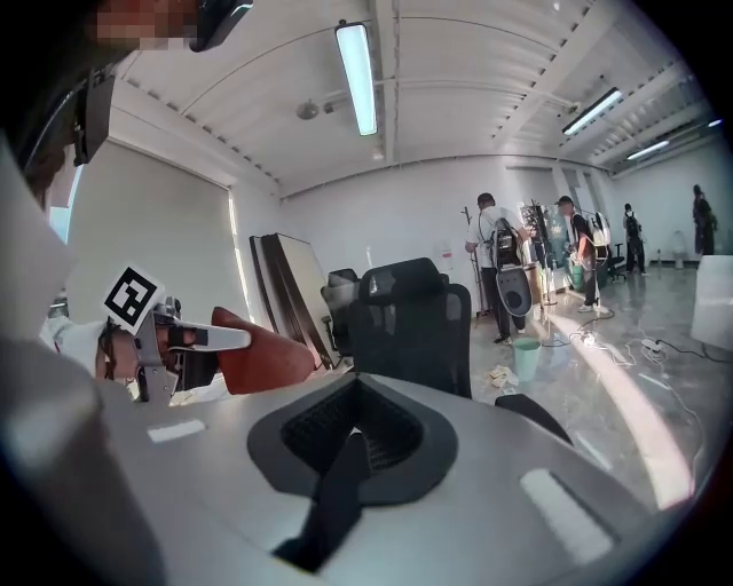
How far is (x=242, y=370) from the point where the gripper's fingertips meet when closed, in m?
0.195

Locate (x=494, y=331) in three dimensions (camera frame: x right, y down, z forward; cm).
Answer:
(167.6, 55.3, 189.5)

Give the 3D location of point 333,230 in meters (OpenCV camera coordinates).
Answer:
(-0.490, -0.942, 2.719)

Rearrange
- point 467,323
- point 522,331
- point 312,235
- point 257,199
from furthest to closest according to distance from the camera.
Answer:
point 312,235 > point 257,199 > point 522,331 > point 467,323

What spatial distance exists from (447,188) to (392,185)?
34.86 inches

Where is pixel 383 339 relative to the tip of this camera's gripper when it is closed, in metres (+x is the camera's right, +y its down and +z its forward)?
(0.084, 0.154, 0.578)

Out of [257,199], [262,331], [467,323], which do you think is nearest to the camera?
[262,331]

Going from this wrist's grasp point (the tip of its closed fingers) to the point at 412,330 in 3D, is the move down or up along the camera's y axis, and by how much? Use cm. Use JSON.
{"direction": "down", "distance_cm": 11.0}

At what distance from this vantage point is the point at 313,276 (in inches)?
95.49

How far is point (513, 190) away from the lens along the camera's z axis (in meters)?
2.191

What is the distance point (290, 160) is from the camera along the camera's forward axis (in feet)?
6.879

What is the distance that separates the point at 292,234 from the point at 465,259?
283.9 cm

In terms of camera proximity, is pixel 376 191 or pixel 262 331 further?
pixel 376 191

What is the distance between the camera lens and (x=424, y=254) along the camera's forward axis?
2527 millimetres

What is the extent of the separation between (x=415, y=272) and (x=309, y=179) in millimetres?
2844

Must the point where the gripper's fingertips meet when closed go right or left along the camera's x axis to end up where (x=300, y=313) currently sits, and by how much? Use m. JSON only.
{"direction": "left", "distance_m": 0.750}

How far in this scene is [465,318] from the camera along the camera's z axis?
1.935ft

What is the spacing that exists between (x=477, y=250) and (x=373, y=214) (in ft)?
5.435

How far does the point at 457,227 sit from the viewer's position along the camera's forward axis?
2394mm

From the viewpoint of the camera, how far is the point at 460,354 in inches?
21.52

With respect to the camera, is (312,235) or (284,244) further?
(312,235)

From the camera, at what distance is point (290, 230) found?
2.791 metres

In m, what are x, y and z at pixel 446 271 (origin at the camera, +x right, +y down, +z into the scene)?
(1.239, -0.252, 2.468)

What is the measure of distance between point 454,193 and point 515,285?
1800 millimetres

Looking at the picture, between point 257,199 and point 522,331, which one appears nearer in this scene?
point 522,331

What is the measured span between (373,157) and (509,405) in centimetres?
321.5

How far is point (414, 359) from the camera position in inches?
23.97
